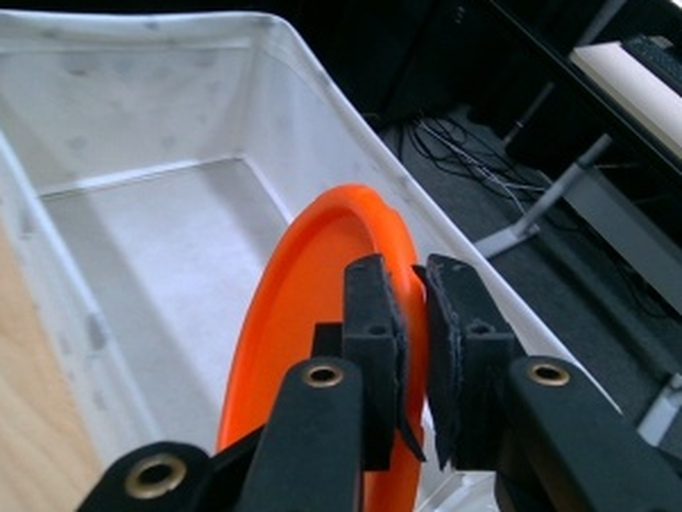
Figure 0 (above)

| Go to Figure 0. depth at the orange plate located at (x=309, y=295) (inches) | 8.5 |
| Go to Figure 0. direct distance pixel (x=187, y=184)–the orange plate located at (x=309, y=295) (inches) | 15.5 |
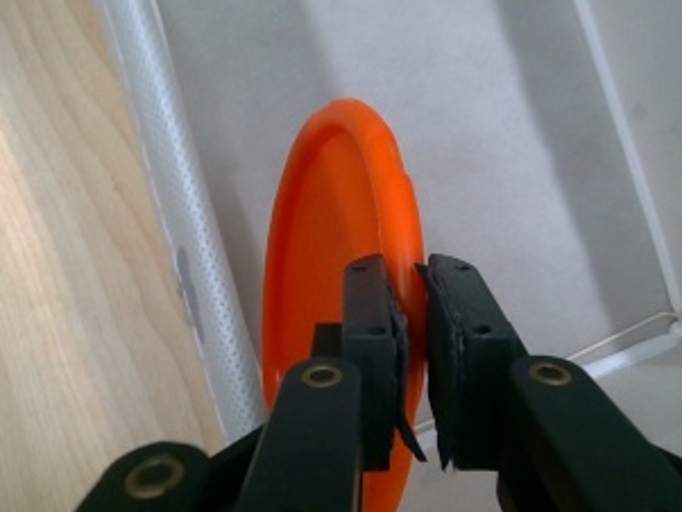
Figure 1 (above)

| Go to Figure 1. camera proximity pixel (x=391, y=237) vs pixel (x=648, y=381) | pixel (x=391, y=237) |
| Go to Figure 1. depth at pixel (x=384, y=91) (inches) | 11.6 |
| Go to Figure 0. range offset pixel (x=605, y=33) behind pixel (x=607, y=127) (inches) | 28.6 |
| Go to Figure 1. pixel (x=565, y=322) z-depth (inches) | 11.7 |
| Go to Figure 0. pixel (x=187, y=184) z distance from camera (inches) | 22.2 |
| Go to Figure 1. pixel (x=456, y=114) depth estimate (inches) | 11.8 |
